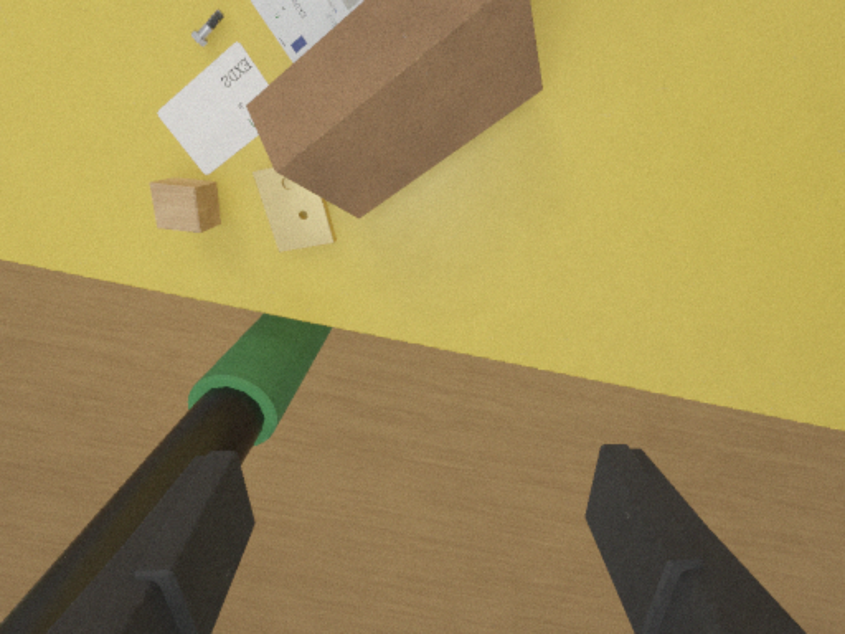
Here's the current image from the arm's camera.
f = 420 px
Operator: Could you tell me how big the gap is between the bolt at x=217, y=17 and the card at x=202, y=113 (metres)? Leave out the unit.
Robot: 0.010
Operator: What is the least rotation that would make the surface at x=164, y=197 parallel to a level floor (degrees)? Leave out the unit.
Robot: 0
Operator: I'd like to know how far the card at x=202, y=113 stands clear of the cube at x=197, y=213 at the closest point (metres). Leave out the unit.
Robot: 0.005
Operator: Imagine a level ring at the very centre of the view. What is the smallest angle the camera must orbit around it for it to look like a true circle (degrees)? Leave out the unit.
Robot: 25
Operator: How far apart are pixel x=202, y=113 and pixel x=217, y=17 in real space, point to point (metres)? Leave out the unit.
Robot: 0.065
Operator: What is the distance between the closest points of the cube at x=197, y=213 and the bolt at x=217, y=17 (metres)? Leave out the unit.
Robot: 0.092
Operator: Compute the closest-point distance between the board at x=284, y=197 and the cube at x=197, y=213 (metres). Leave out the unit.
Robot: 0.035
